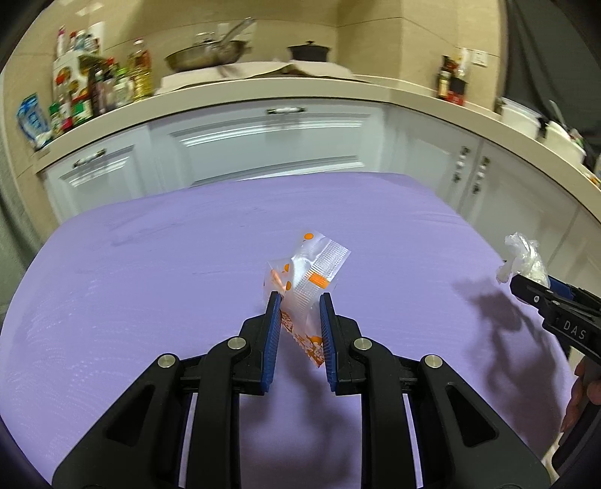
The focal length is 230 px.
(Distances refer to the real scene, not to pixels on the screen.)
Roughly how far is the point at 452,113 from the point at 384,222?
0.52 meters

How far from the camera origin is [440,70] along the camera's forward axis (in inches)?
26.68

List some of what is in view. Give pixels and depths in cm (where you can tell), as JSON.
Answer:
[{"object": "bag", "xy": [524, 260]}, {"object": "purple table", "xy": [150, 282], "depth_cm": 20.4}, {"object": "clear snack wrapper", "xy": [308, 275]}, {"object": "beige counter", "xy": [263, 94], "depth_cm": 53.9}]

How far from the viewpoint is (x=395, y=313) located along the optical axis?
18.7cm

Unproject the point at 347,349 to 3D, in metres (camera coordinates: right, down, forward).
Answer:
(0.017, 0.039, 0.079)

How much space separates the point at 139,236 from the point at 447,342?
37.7 centimetres

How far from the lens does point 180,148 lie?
0.55 m

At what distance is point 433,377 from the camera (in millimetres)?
57

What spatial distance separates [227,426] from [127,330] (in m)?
0.19

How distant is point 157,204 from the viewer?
0.33 m

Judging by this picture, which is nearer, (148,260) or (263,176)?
(148,260)

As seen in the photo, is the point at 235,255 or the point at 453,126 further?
the point at 453,126

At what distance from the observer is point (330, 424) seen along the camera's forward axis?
0.12m

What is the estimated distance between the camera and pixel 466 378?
13.0 centimetres

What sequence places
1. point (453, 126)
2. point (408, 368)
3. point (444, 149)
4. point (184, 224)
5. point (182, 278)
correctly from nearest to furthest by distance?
point (408, 368)
point (182, 278)
point (184, 224)
point (453, 126)
point (444, 149)

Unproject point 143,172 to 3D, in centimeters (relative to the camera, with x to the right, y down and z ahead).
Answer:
(-44.7, -20.1, 52.3)

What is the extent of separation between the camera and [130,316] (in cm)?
17.0

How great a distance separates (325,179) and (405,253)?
200 millimetres
